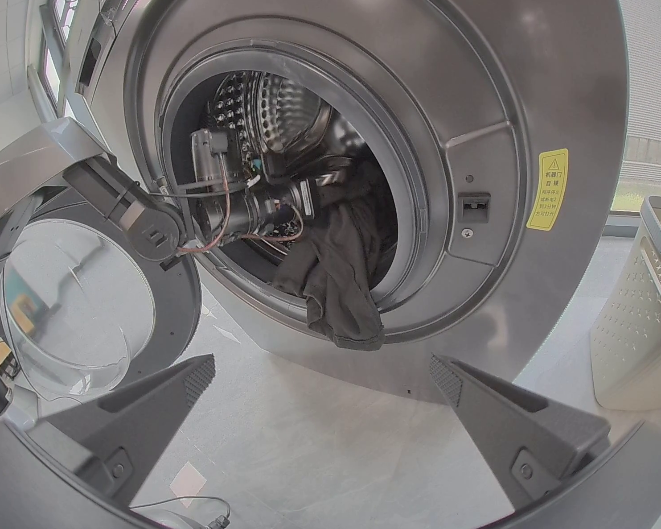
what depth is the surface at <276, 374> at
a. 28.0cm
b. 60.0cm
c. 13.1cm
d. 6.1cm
b. 60.0cm

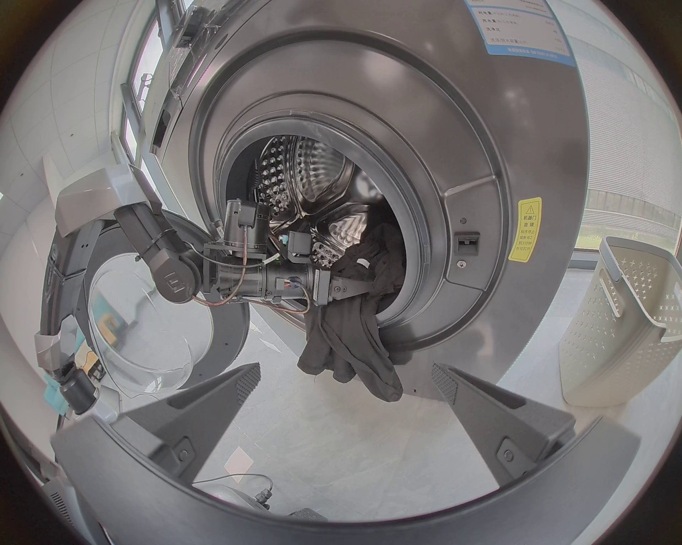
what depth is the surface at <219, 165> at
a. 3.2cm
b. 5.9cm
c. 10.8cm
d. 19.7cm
d. 19.7cm

